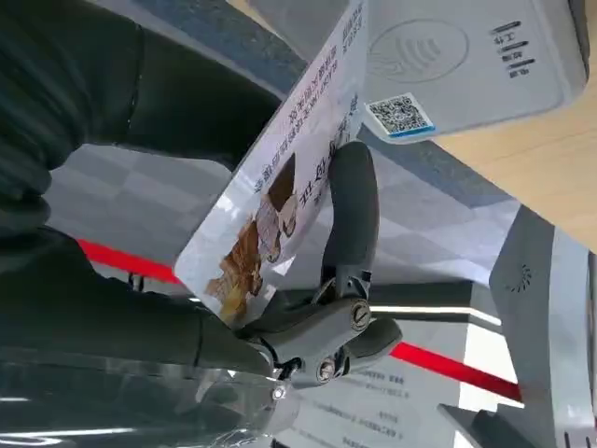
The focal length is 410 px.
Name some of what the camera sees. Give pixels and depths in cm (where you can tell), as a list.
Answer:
- pale grey card sensor [455,56]: 13.1 cm
- white printed card [283,178]

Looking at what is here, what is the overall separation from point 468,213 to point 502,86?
6.416 feet

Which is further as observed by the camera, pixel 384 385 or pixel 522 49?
pixel 384 385

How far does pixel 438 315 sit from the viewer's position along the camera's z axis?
3158mm

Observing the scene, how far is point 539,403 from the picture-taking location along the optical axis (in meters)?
0.96

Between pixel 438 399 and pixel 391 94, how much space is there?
10.505ft

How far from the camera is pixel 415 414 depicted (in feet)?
9.86

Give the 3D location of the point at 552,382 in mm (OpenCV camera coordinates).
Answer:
(641, 400, 962)

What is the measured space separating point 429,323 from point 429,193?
1.72 meters

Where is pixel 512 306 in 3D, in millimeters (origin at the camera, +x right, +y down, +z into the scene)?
(615, 238, 1110)

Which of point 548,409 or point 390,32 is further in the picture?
point 548,409

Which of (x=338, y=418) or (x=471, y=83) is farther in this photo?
(x=338, y=418)

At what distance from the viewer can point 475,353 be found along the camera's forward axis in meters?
2.91

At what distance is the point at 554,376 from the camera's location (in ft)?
3.18

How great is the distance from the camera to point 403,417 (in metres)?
3.08

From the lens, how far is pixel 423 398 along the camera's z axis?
3.00m

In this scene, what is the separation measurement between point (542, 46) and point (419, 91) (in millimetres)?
44

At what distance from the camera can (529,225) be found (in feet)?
3.79
